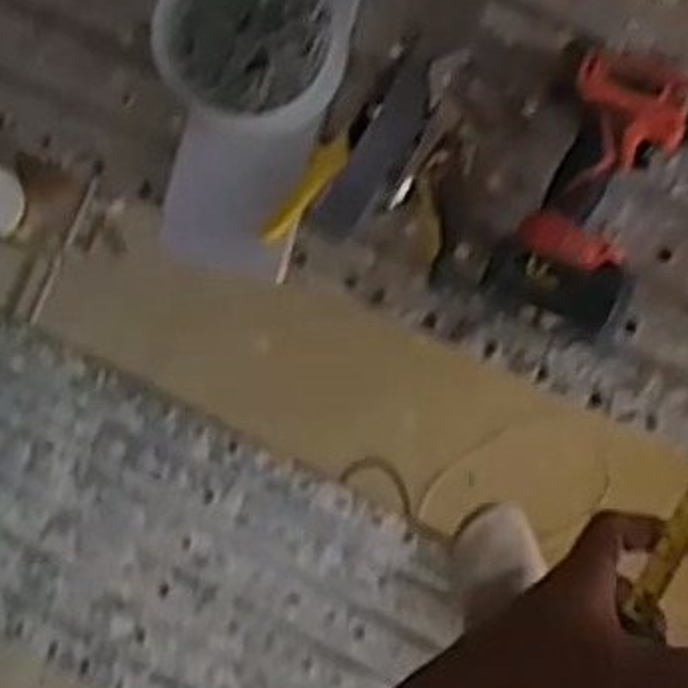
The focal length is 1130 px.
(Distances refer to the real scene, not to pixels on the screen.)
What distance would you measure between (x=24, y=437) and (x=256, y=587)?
1.178 ft

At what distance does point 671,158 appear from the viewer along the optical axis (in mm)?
958

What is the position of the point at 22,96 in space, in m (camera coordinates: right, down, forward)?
(-0.293, -0.227, 1.061)

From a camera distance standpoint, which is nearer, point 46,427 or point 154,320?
point 46,427

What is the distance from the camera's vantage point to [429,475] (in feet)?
8.803

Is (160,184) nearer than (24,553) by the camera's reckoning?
Yes

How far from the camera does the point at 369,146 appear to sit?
971 millimetres

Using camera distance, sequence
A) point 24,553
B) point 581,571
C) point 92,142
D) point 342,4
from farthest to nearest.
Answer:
point 24,553
point 92,142
point 342,4
point 581,571

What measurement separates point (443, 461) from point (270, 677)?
1.280 meters

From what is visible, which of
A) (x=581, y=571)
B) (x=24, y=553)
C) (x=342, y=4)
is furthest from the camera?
(x=24, y=553)

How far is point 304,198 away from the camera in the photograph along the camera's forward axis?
989 mm

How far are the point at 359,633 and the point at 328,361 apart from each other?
130.6 centimetres

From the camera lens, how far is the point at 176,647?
4.823 ft

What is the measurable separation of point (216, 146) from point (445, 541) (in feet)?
2.069

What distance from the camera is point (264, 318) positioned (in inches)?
105.06

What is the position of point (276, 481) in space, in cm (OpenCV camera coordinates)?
(-8.5, 17.5, 144.2)

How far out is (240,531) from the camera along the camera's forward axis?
1462 millimetres

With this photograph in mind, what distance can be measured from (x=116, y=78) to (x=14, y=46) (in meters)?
0.099

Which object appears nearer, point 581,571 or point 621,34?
point 581,571

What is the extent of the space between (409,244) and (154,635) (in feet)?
2.447

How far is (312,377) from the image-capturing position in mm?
2689

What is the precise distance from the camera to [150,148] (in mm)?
1039

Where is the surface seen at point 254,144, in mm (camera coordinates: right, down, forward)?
(-75, -169, 964)
